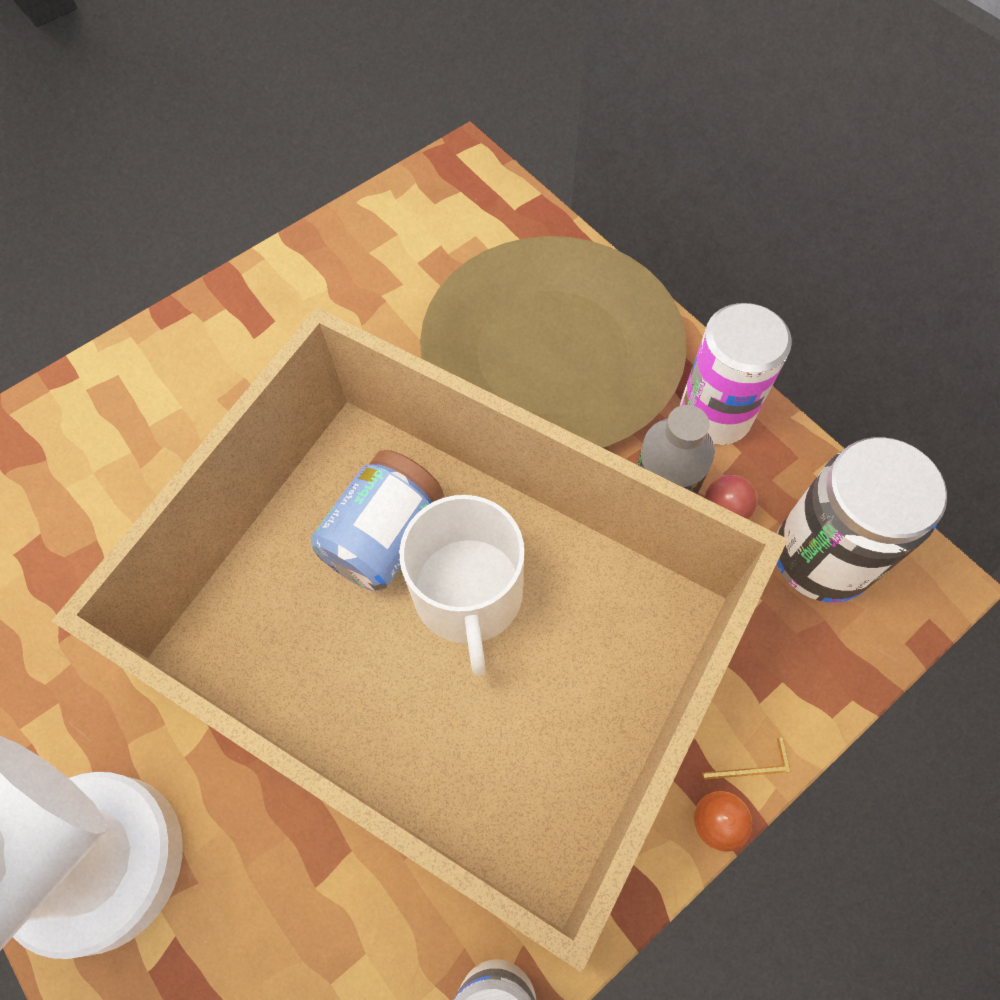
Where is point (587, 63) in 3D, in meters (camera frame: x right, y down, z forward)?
(0.105, -0.522, 0.972)

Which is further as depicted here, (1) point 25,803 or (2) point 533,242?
(2) point 533,242

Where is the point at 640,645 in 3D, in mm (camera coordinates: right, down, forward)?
(112, 116, 647)

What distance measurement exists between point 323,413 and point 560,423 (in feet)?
0.692

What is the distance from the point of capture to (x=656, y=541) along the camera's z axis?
64.3 centimetres

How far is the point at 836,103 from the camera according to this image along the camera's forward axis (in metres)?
0.734

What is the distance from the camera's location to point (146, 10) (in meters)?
2.146

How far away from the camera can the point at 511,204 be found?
852 mm

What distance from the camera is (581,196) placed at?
1149 millimetres

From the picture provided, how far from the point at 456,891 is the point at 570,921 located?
3.43 inches

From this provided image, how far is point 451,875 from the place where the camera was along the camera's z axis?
47.2 centimetres

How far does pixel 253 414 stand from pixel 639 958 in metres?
1.019

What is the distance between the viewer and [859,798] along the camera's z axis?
1.286 m

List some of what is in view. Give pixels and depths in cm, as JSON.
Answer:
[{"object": "hex key", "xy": [754, 771], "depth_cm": 60.3}, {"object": "mug", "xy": [464, 570], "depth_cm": 67.2}]

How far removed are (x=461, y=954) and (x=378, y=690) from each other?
0.634 ft

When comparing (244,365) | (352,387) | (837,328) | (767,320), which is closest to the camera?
(767,320)

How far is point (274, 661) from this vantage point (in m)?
0.646

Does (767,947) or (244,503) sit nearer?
(244,503)
